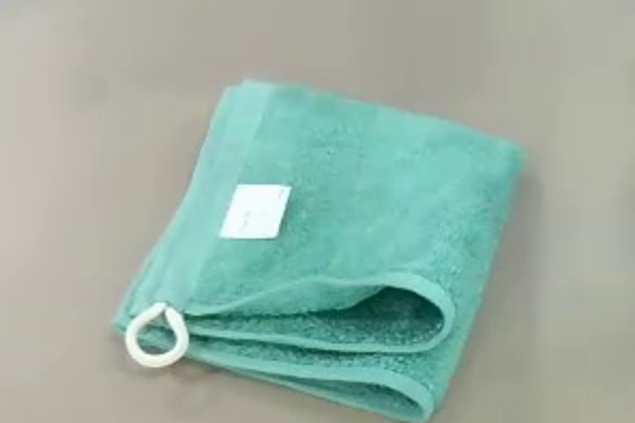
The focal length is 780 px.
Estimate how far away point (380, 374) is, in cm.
34.8
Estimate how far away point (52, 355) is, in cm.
36.0
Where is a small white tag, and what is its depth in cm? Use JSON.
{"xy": [256, 205], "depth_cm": 39.4}
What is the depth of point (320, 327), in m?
0.364
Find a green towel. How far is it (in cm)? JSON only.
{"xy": [352, 308], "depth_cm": 37.0}
